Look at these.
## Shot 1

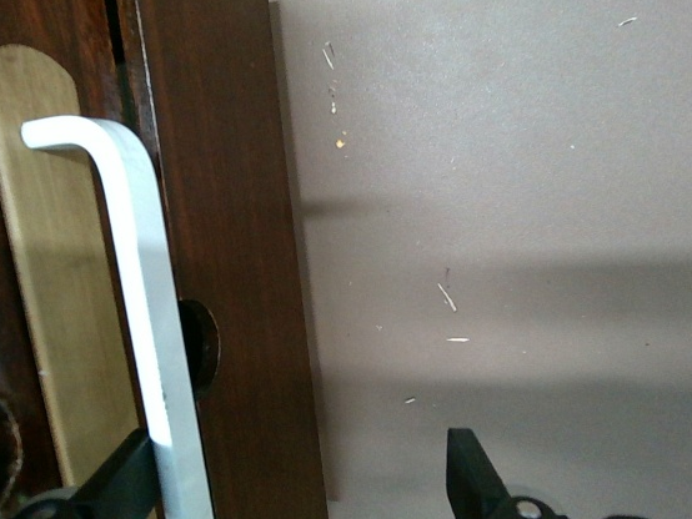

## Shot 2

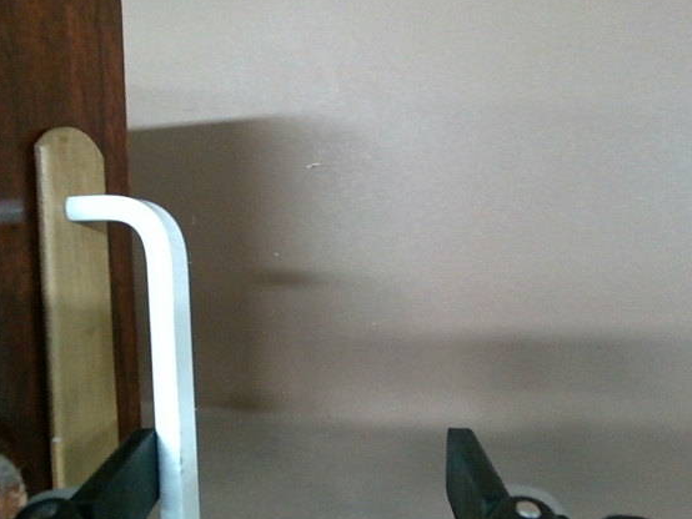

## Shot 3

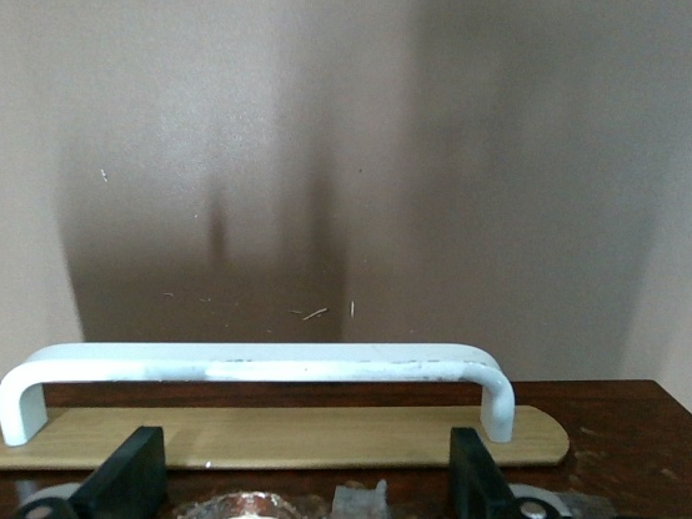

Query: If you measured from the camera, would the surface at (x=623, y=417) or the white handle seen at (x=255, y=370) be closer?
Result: Of the surface at (x=623, y=417) and the white handle seen at (x=255, y=370), the shallower in depth is the white handle seen at (x=255, y=370).
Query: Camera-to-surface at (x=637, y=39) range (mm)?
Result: The surface at (x=637, y=39) lies at roughly 257 mm from the camera.
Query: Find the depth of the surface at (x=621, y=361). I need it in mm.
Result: The camera is separated from the surface at (x=621, y=361) by 333 mm.
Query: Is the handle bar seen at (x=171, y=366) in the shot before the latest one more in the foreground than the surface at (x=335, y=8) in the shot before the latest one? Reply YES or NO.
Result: YES.
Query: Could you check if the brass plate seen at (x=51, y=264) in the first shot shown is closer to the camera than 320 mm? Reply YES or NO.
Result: YES.
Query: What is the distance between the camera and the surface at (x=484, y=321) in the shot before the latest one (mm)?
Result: The surface at (x=484, y=321) in the shot before the latest one sits 267 mm from the camera.
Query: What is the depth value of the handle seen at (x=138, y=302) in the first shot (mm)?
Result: From where the picture was taken, the handle seen at (x=138, y=302) in the first shot is about 128 mm away.
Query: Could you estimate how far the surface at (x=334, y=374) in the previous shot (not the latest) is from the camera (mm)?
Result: The depth of the surface at (x=334, y=374) in the previous shot (not the latest) is 283 mm.
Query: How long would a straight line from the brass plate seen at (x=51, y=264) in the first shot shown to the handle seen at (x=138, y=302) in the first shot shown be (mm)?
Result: Measured point to point, the brass plate seen at (x=51, y=264) in the first shot shown and the handle seen at (x=138, y=302) in the first shot shown are 31 mm apart.
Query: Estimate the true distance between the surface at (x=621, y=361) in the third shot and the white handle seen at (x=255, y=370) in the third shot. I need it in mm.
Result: Taking depth into account, the surface at (x=621, y=361) in the third shot and the white handle seen at (x=255, y=370) in the third shot are 287 mm apart.
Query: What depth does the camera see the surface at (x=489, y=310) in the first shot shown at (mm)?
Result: The camera sees the surface at (x=489, y=310) in the first shot shown at a depth of 253 mm.
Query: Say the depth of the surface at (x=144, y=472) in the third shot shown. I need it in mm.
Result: The camera's distance to the surface at (x=144, y=472) in the third shot shown comes out to 137 mm.
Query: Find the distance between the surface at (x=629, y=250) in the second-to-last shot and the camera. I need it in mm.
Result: The camera sees the surface at (x=629, y=250) in the second-to-last shot at a depth of 253 mm.
